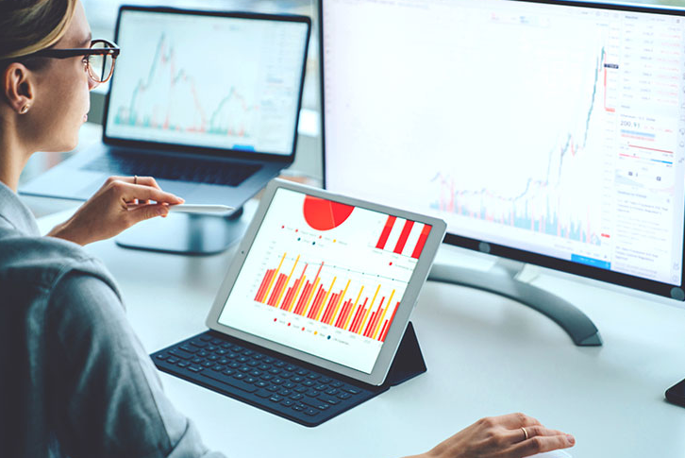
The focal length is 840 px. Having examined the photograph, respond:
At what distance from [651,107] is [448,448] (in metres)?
0.56

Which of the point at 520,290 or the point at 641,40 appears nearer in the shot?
the point at 641,40

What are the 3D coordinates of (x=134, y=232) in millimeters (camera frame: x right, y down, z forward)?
(-416, 7, 1682)

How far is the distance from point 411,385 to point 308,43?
2.54 ft

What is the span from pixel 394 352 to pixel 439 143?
414 millimetres

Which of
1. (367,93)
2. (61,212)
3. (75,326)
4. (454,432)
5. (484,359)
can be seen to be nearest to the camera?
(75,326)

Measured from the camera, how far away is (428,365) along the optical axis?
3.96ft

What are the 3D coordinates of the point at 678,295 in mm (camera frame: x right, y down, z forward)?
(477, 94, 1186)

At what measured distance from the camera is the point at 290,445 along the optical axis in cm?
101

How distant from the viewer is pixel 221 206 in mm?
1493

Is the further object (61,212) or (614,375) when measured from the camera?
(61,212)

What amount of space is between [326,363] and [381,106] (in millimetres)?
492

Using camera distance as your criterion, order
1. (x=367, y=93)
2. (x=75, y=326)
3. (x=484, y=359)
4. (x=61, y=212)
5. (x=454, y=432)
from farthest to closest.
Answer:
(x=61, y=212), (x=367, y=93), (x=484, y=359), (x=454, y=432), (x=75, y=326)

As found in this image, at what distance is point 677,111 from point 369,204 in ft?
1.46

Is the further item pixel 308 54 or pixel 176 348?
pixel 308 54

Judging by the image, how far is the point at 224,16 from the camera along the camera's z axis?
66.3 inches

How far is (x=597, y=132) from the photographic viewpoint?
48.0 inches

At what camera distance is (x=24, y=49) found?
0.85 metres

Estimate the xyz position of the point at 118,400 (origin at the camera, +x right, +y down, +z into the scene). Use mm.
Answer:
(-202, 155, 760)

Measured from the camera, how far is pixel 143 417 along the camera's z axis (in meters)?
0.77

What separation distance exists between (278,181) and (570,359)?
0.52 m

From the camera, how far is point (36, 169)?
113 inches

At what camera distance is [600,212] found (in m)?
1.24
